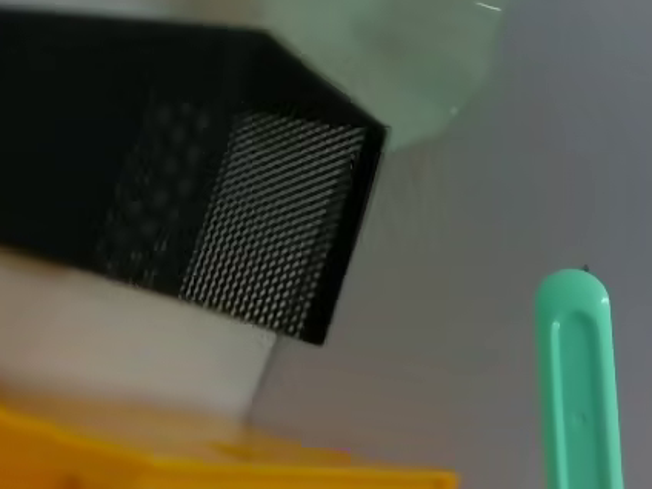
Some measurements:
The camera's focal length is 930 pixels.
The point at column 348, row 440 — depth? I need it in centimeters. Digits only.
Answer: 44.2
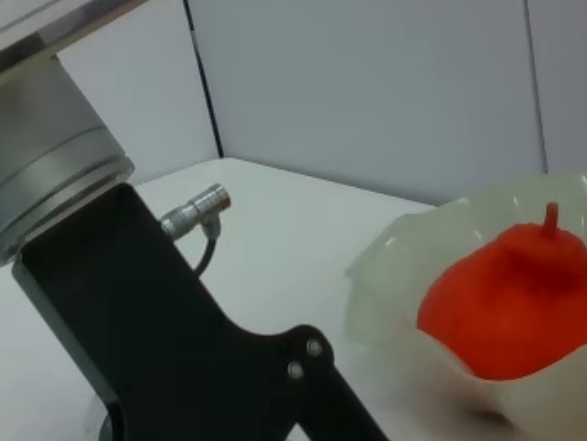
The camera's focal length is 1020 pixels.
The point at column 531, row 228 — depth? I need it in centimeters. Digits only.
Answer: 46.6
